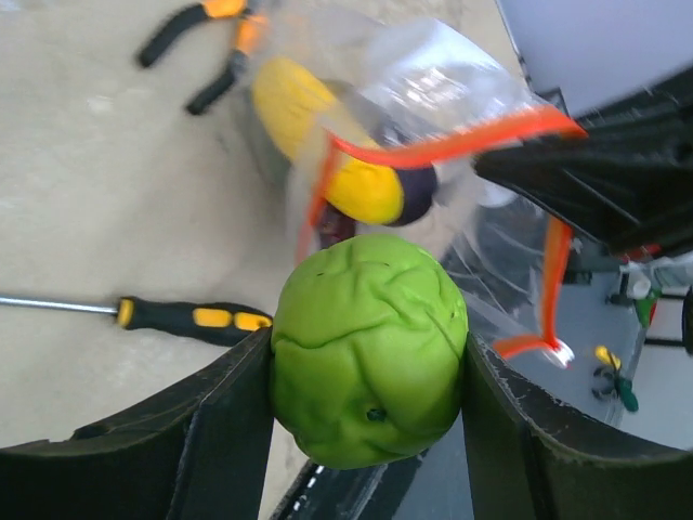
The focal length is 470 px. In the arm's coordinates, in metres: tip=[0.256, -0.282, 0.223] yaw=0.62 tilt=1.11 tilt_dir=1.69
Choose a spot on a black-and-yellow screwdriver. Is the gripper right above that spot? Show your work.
Black-and-yellow screwdriver: at (221, 322)
Where the gripper would land: (161, 315)
Offset right in the picture ≈ 0.035 m
Offset up in the picture ≈ -0.005 m
Picture right, in the arm's axes = (cos(yaw), sin(yaw)) = (cos(0.62), sin(0.62)) = (0.814, 0.581)
Picture up, in the arm's axes = (-sin(yaw), cos(yaw)) = (-0.581, 0.814)
Move = offset right · picture right + offset up · picture up = 0.035 · (0.814, 0.581) + (-0.005) · (-0.581, 0.814) = (0.031, 0.016) m
New position = tip + move = (0.256, -0.282) + (0.031, 0.016) = (0.287, -0.266) m
Length of the move = √(0.031² + 0.016²) = 0.035 m
Lined up (within 0.02 m)? 0.035 ≥ 0.02, so no
